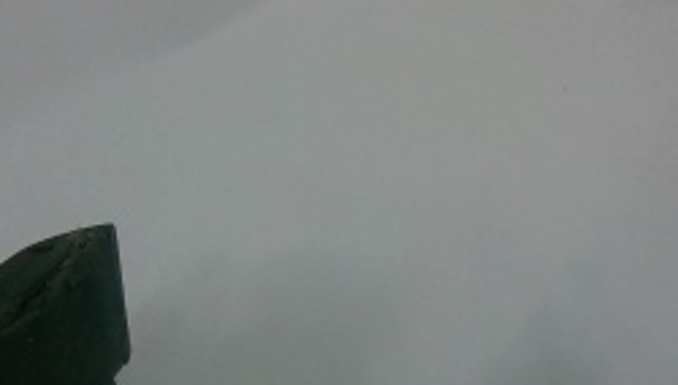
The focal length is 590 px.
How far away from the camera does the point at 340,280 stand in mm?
156

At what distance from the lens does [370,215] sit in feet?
0.563

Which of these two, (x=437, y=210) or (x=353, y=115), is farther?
(x=353, y=115)

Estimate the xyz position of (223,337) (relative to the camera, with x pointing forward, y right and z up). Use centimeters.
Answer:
(14.3, -2.8, -3.6)

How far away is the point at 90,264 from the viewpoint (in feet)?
0.256

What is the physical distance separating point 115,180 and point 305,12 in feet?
0.351

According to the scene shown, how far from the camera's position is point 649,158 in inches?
7.67

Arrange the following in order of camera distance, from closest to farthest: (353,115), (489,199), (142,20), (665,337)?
(665,337), (489,199), (353,115), (142,20)

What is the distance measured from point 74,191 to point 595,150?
6.45 inches

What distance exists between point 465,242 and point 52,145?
0.127 m

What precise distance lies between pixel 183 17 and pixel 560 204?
15.5 centimetres

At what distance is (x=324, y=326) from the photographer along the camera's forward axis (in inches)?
5.77

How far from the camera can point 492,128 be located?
200 mm

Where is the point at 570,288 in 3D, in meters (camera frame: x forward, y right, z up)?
(0.158, 0.064, -0.027)

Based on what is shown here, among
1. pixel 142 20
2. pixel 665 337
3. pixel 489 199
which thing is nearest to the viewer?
pixel 665 337

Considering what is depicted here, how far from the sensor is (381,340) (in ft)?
0.475

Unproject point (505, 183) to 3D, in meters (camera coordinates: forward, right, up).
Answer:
(0.183, 0.052, 0.003)

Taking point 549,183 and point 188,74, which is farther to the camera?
point 188,74

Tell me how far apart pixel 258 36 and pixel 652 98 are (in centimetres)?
14.8

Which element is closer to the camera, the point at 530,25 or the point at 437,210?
the point at 437,210

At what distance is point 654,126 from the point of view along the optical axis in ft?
0.674

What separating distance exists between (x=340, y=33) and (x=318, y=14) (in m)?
0.015

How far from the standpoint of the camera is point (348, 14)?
0.785 ft
